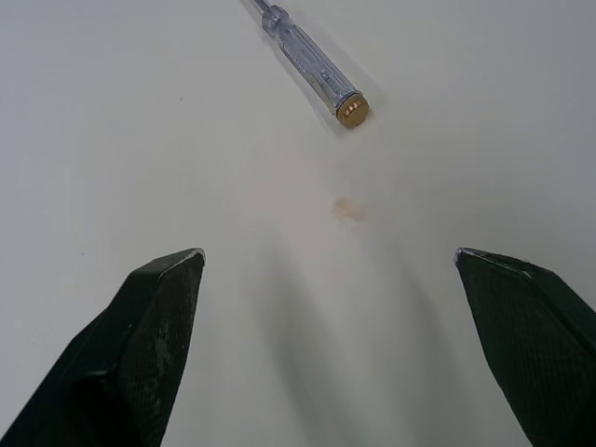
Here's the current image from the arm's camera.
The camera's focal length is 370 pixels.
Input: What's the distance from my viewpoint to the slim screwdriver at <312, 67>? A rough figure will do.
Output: 16 centimetres
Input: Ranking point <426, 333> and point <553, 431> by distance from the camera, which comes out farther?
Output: point <426, 333>
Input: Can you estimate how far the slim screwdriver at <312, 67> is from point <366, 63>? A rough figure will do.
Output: 2 centimetres
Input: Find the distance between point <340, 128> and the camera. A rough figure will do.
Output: 15 centimetres
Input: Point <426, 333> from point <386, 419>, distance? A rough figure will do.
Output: 3 centimetres
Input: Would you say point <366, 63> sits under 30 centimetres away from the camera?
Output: yes
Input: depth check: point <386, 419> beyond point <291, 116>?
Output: no
